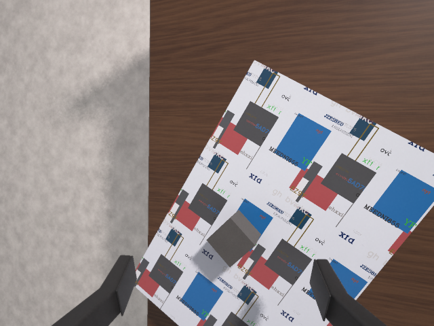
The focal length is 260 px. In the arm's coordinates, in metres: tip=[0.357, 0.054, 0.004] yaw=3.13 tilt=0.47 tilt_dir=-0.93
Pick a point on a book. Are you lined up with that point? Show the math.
Book: pixel (295, 202)
Where the gripper would land: (239, 245)
Gap right in the picture ≈ 0.035 m
Gap up in the picture ≈ 0.026 m
Picture right, in the arm's axes = (cos(yaw), sin(yaw)) = (cos(3.13), sin(3.13)) = (-1.000, 0.012)
Picture up, in the arm's axes = (-sin(yaw), cos(yaw)) = (-0.012, -1.000)
Move = gap right * picture right + gap up * picture up = 0.035 * (-1.000, 0.012) + 0.026 * (-0.012, -1.000) = (-0.035, -0.026) m
New position = tip + move = (0.357, 0.054) + (-0.035, -0.026) = (0.322, 0.028) m
Length of the move = sqrt((-0.035)^2 + (-0.026)^2) = 0.044 m
Lined up (within 0.02 m)? 0.044 >= 0.02, so no
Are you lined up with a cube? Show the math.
Cube: pixel (234, 238)
Where the gripper would land: (239, 245)
Gap right in the picture ≈ -0.003 m
Gap up in the picture ≈ 0.004 m
Picture right, in the arm's axes = (cos(yaw), sin(yaw)) = (cos(3.13), sin(3.13)) = (-1.000, 0.012)
Picture up, in the arm's axes = (-sin(yaw), cos(yaw)) = (-0.012, -1.000)
Move = gap right * picture right + gap up * picture up = -0.003 * (-1.000, 0.012) + 0.004 * (-0.012, -1.000) = (0.003, -0.004) m
New position = tip + move = (0.357, 0.054) + (0.003, -0.004) = (0.360, 0.050) m
Length of the move = sqrt(0.003^2 + (-0.004)^2) = 0.005 m
Lined up (within 0.02 m)? 0.005 < 0.02, so yes
